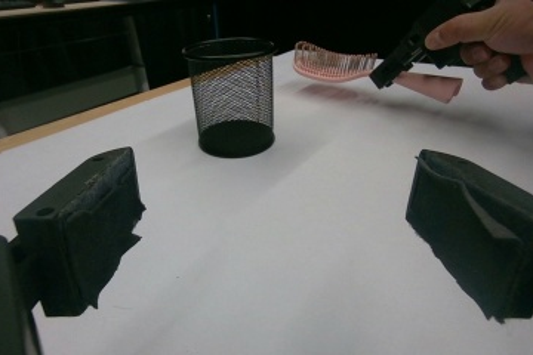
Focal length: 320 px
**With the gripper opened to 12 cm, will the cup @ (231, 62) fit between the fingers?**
Yes.

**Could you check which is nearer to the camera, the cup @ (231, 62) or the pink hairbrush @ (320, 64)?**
The cup.

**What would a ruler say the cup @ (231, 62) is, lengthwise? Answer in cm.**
About 12.7 cm.

